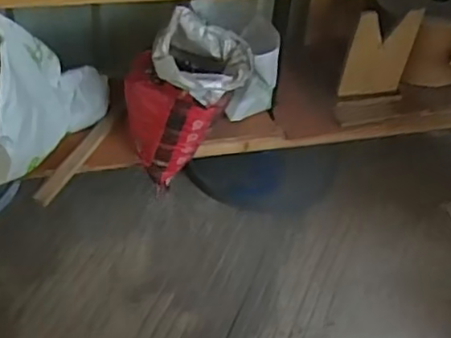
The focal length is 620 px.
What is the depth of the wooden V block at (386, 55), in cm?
146.9
